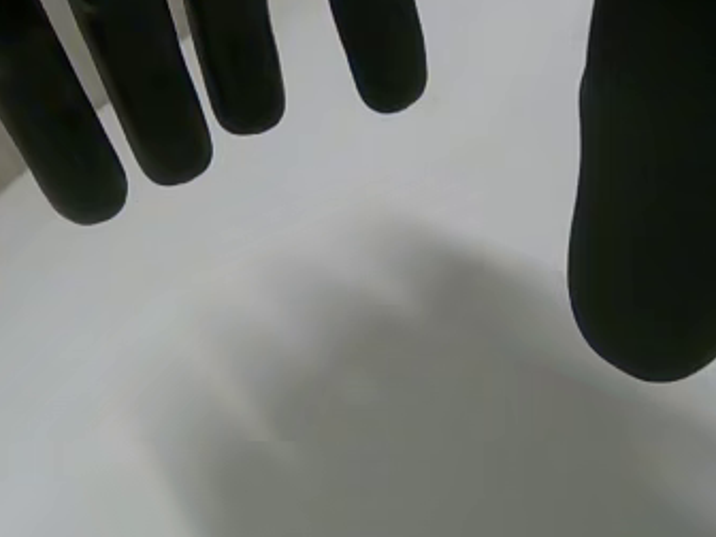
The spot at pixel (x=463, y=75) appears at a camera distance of 32.4 centimeters.
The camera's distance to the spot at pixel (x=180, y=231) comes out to 35.7 centimeters.
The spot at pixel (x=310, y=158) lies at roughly 34.3 centimeters from the camera.
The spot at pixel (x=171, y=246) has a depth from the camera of 35.1 centimeters.
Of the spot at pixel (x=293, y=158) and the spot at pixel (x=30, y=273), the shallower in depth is the spot at pixel (x=293, y=158).
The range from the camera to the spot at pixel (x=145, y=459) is 24.8 centimeters.
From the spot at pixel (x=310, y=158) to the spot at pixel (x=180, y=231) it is 6.5 centimeters.
